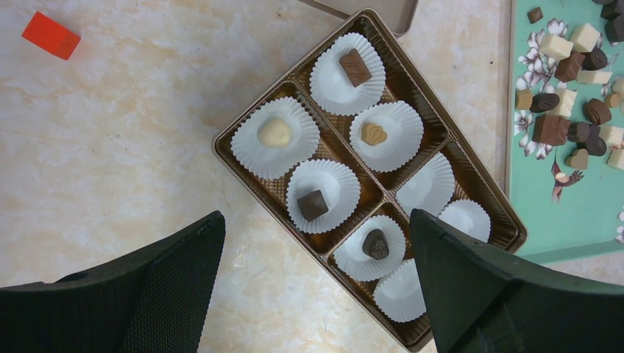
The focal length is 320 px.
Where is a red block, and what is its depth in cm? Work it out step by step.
Position in the image: (44, 33)
Edge pixels: (43, 49), (58, 24)
Span in the image = √((58 − 43)² + (49 − 24)²) = 29 px
Actual span ≈ 2.4 cm
Distance from the camera = focal length × actual span / span in the image = 320 × 2.4 / 29 = 26.5 cm
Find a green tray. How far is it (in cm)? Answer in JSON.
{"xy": [572, 222], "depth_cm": 45.5}
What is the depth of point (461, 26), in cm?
37.8
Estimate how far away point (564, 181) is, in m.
0.441
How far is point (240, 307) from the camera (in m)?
0.358
